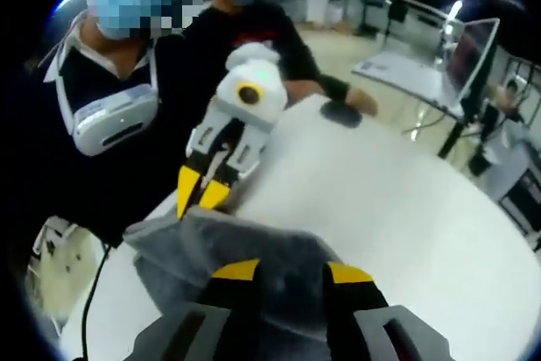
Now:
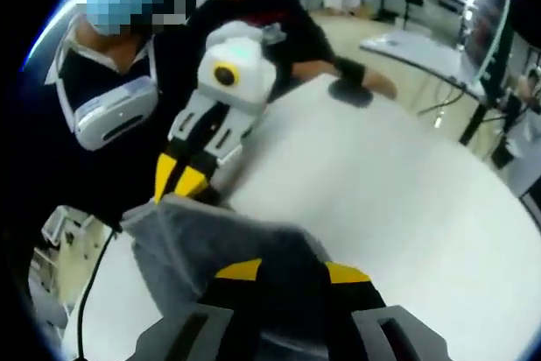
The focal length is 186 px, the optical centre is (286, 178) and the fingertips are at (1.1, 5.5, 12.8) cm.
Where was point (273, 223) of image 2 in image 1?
[288, 231]
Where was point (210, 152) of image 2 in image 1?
[232, 167]
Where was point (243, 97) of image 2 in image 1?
[263, 116]
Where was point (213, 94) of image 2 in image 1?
[232, 111]
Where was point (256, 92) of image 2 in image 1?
[275, 112]
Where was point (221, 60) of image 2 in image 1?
[245, 80]
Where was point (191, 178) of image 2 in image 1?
[216, 191]
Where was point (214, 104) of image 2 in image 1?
[230, 120]
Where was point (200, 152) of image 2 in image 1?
[222, 166]
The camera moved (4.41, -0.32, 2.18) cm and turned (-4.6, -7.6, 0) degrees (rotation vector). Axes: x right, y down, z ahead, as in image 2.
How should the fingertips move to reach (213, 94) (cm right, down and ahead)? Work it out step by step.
Match in image 1: (232, 111)
Lens distortion: too large to triangulate
Estimated depth ~ 17.1 cm
Right of the camera ~ -7.8 cm
Down from the camera ~ -8.9 cm
Offset = (right, down, depth) - fingertips = (-7.8, -8.9, 17.1) - (1.1, 5.5, 12.8) = (-8.9, -14.4, 4.3) cm
Is that point where the fingertips would close? no
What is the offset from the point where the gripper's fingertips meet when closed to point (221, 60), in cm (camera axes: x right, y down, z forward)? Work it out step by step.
Match in image 1: (245, 80)
Lens distortion: too large to triangulate
Estimated depth ~ 13.4 cm
Right of the camera ~ -5.8 cm
Down from the camera ~ -10.4 cm
Offset = (right, down, depth) - fingertips = (-5.8, -10.4, 13.4) - (1.1, 5.5, 12.8) = (-6.9, -15.9, 0.6) cm
Is that point where the fingertips would close? no
